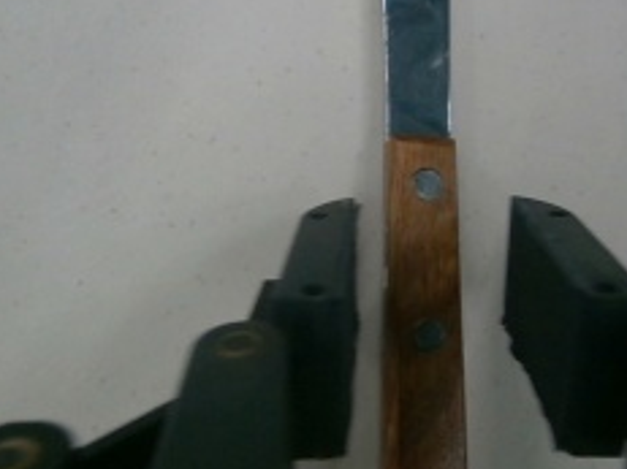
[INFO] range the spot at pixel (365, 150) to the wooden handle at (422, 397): 50 millimetres
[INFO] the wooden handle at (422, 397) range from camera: 94 millimetres
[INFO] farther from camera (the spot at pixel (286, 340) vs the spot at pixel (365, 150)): The spot at pixel (365, 150)
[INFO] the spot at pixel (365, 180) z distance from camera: 110 millimetres
